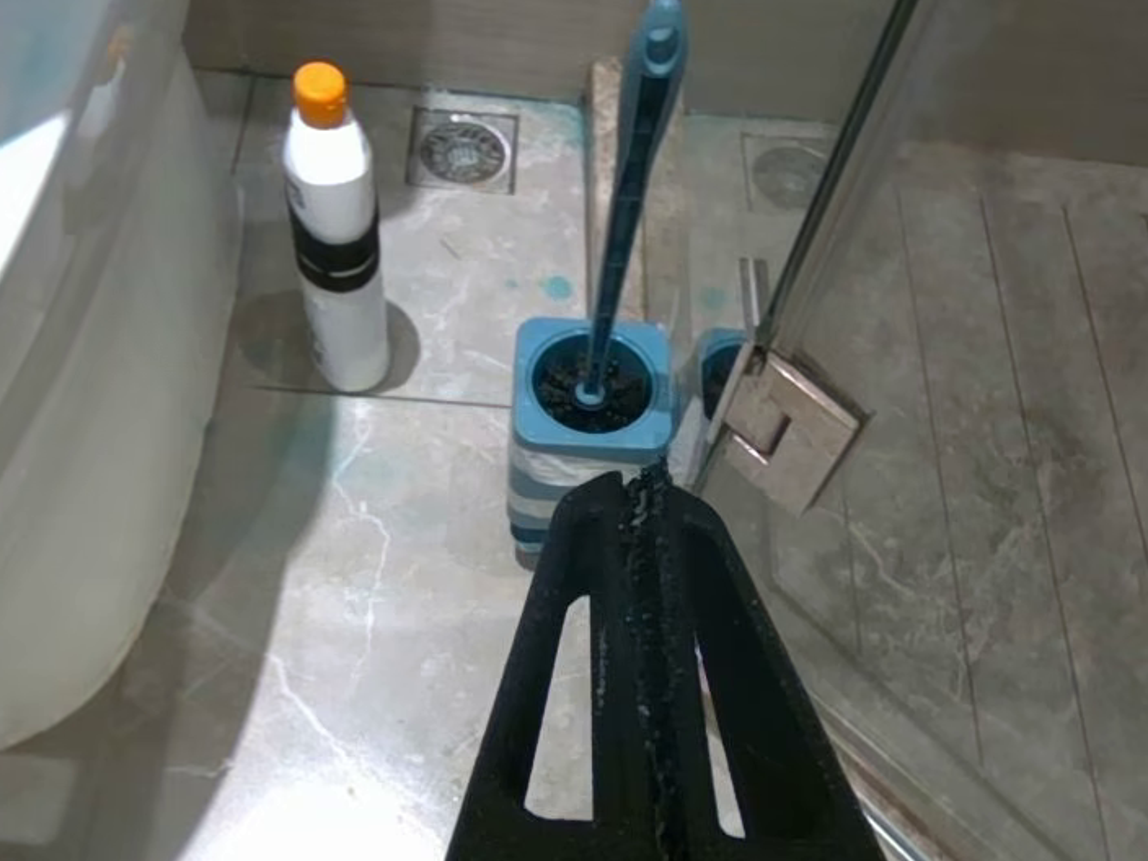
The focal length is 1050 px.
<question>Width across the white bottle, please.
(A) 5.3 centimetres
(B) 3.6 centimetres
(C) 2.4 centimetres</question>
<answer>(A)</answer>
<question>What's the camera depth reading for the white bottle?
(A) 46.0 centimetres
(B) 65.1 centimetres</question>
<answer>(B)</answer>
